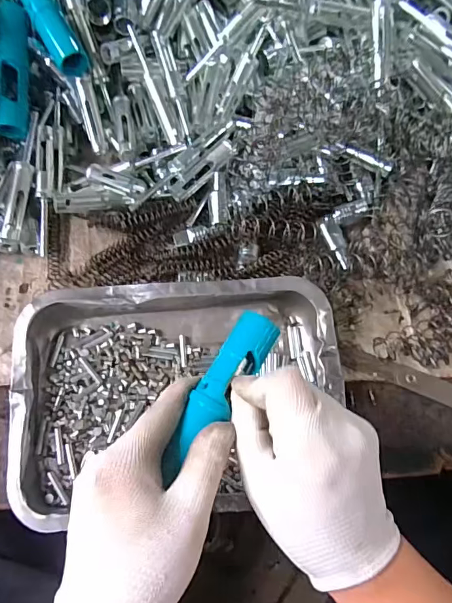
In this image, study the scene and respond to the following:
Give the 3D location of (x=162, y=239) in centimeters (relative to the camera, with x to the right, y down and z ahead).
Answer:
(-6.2, -5.8, 42.6)

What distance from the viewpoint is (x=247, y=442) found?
250 mm

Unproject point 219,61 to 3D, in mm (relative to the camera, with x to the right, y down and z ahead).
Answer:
(-8, -246, 471)

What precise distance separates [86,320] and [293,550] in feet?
0.813

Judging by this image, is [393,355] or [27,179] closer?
[393,355]

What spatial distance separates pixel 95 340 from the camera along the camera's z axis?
14.60 inches

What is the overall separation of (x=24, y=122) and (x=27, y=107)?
0.049 feet

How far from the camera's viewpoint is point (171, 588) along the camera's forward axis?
0.675ft

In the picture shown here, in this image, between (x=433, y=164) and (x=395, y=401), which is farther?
(x=433, y=164)

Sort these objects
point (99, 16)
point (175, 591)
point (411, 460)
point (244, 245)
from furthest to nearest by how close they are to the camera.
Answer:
point (99, 16) > point (244, 245) > point (411, 460) > point (175, 591)

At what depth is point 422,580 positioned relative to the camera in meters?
0.242

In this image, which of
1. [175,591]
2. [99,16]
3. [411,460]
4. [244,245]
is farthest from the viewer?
[99,16]

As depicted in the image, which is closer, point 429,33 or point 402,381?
point 402,381

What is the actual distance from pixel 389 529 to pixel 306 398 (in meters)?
0.102

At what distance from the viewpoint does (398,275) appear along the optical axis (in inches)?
16.18

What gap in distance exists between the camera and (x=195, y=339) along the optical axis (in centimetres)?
37.9

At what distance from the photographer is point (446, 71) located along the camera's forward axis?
445mm

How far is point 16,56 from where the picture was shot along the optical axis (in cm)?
43.8

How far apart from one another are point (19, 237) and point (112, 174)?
10.7 centimetres

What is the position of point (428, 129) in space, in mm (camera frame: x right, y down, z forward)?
(197, -166, 445)

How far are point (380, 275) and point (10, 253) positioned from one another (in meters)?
0.360

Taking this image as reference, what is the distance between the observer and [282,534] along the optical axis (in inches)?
9.30

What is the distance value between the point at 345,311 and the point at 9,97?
0.384m
